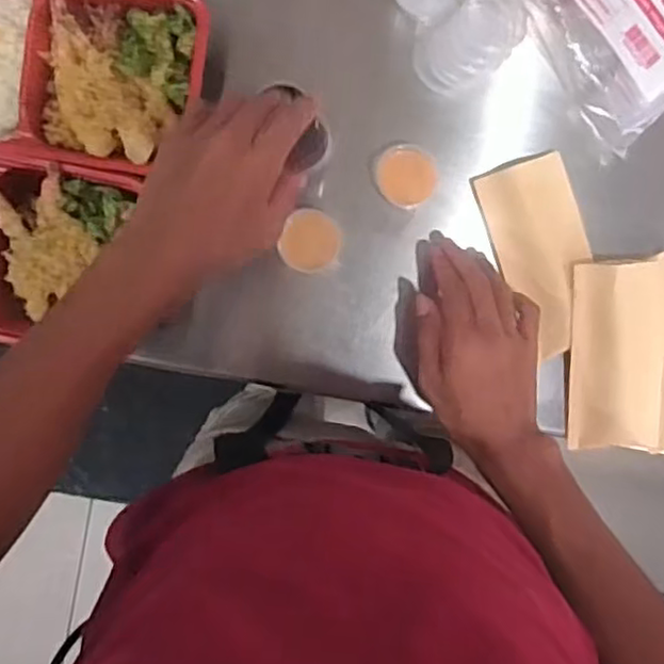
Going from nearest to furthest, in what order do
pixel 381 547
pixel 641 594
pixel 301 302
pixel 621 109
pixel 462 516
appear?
pixel 381 547 < pixel 462 516 < pixel 641 594 < pixel 621 109 < pixel 301 302

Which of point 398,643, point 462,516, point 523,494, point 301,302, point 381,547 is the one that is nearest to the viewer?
point 398,643

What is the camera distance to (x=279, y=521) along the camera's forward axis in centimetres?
34.5

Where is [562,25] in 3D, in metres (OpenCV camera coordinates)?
(0.181, -0.242, 0.538)

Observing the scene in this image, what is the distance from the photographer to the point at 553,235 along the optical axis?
560 mm

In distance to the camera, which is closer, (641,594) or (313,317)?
(641,594)

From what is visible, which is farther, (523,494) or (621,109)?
(621,109)

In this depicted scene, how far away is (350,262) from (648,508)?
1.06 metres

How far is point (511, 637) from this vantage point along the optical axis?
28.0 cm

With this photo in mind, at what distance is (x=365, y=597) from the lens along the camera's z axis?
28.3cm

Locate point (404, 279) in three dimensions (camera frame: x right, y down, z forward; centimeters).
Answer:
(6.1, -4.4, 58.7)

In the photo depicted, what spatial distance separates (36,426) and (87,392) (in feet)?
0.11

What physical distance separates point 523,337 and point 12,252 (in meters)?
0.39

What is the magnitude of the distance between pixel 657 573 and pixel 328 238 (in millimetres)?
1167

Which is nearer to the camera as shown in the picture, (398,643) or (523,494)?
(398,643)

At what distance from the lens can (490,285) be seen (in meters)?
0.52

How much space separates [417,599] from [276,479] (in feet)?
0.46

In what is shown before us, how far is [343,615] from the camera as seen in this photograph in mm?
272

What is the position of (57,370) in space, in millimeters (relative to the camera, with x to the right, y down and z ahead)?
(-145, 20, 391)

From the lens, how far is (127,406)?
144.0cm

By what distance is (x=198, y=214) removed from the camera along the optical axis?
0.42 metres

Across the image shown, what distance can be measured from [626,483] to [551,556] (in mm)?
1015

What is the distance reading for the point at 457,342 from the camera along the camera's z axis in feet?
1.63
